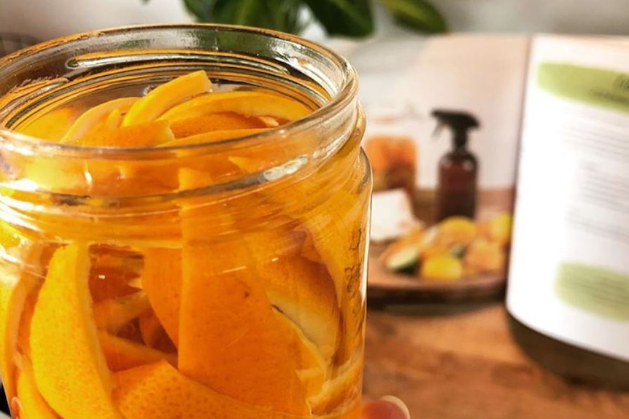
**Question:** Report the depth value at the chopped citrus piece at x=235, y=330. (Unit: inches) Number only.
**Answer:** 11.3

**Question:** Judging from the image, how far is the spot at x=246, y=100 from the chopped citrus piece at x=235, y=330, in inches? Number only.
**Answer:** 2.6

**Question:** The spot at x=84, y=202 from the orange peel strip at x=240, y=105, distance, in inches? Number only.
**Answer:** 2.2

